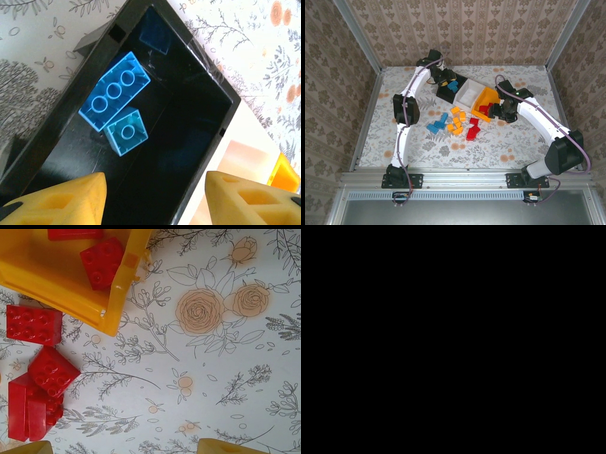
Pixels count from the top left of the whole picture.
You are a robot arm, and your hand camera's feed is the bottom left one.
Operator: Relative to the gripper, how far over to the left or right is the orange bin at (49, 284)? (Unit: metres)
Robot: 0.055 metres to the left
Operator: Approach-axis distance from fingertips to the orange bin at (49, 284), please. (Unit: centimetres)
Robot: 11.4 centimetres
